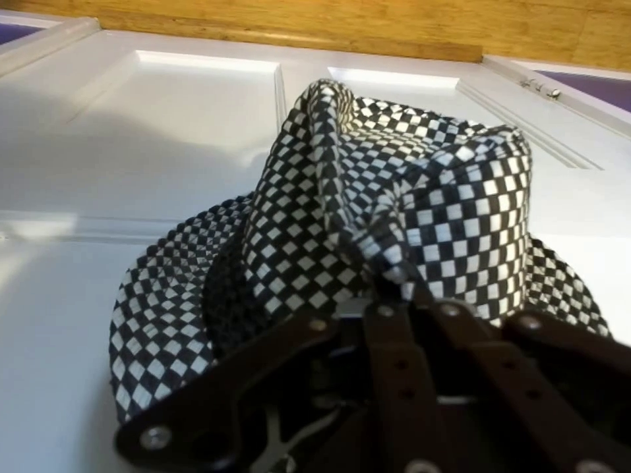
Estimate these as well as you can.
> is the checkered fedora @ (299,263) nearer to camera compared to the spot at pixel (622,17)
yes
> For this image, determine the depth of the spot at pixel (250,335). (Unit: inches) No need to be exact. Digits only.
7
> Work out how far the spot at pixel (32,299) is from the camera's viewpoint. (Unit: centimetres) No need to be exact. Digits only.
31
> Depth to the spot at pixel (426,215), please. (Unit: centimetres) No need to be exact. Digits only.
18
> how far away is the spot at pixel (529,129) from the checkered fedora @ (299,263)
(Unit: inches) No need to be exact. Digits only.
27
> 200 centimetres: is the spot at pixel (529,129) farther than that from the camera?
no
